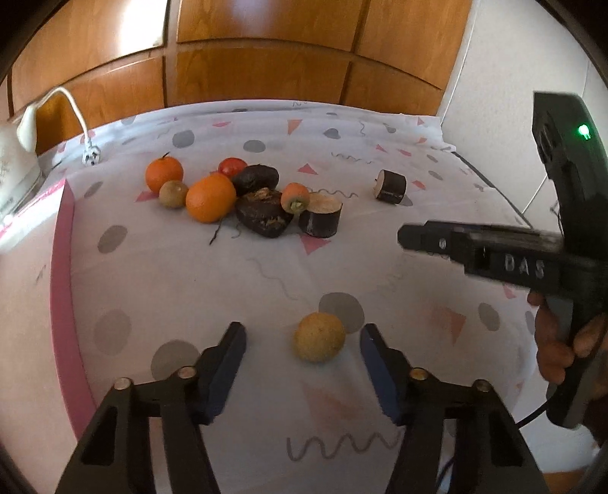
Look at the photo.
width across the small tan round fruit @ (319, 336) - 0.026 metres.
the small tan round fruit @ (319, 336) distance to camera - 0.108 metres.
